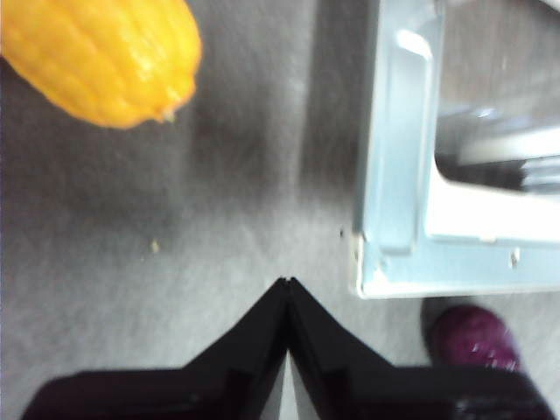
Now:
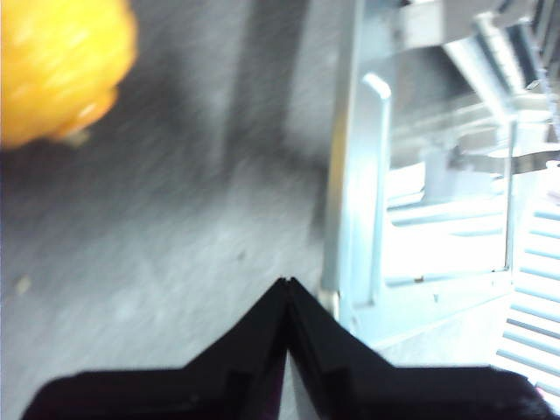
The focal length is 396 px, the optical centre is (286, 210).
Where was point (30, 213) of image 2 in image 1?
[156, 190]
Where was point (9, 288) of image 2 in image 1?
[145, 248]
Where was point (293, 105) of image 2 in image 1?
hidden
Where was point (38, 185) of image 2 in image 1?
[161, 168]
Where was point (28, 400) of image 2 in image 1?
[164, 342]
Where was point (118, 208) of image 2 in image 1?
[223, 186]
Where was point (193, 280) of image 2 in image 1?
[296, 253]
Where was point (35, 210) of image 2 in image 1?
[160, 188]
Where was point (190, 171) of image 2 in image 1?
[282, 153]
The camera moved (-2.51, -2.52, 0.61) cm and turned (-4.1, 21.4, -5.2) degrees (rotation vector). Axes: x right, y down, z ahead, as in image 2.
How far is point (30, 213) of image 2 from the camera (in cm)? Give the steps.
Same point in image 1: (156, 190)
Lens distortion: small
With the camera's turn undone = (156, 190) rotated by (4.1, -21.4, 5.2) degrees = (-39, 131)
Disparity in y = 131 - 213 = -82 px
Pixels from centre = 131 - 210 = -79 px
Depth = (focal length * move down - pixels from centre * move ahead) / disparity = (396 * (-2.52) - (-79) * 0.61) / (-82) = (-997.92 - (-48.19)) / (-82) = -949.73 / (-82) = 11.6 cm
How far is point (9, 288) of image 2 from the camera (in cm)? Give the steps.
Same point in image 1: (145, 248)
Lens distortion: small
With the camera's turn undone = (145, 248) rotated by (4.1, -21.4, 5.2) degrees = (-60, 201)
Disparity in y = 201 - 288 = -87 px
Pixels from centre = 201 - 210 = -9 px
Depth = (focal length * move down - pixels from centre * move ahead) / disparity = (396 * (-2.52) - (-9) * 0.61) / (-87) = (-997.92 - (-5.49)) / (-87) = -992.43 / (-87) = 11.4 cm
